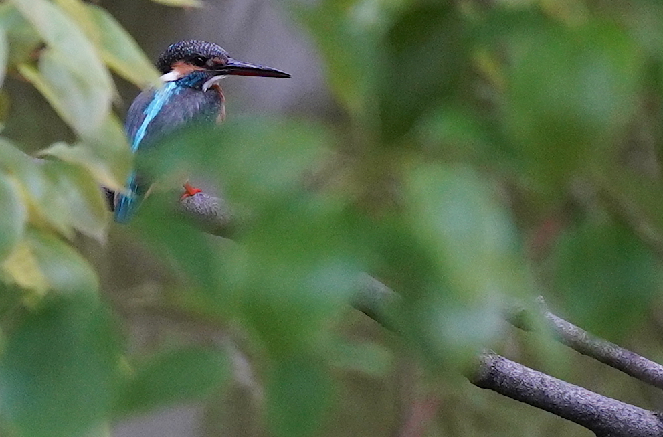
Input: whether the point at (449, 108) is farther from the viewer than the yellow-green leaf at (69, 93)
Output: No.
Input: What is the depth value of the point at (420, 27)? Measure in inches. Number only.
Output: 11.6
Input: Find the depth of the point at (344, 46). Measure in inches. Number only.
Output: 11.5
